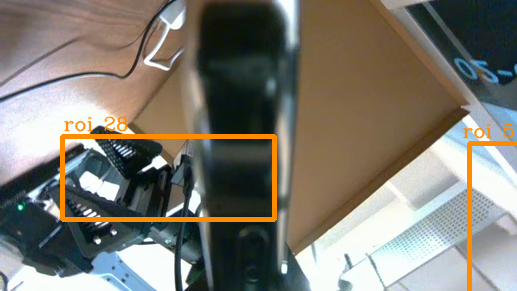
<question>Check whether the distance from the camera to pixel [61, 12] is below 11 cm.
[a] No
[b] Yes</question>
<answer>[a] No</answer>
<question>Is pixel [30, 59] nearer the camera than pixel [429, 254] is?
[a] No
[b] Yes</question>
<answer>[b] Yes</answer>
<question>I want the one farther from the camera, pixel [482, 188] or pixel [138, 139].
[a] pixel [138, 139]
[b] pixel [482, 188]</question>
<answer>[b] pixel [482, 188]</answer>
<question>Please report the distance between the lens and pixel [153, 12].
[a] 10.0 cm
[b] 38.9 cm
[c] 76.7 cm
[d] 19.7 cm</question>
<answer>[b] 38.9 cm</answer>
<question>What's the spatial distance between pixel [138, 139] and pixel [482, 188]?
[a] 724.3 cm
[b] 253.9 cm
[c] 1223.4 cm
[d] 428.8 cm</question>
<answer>[b] 253.9 cm</answer>
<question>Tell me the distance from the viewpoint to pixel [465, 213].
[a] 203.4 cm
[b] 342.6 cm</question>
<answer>[a] 203.4 cm</answer>
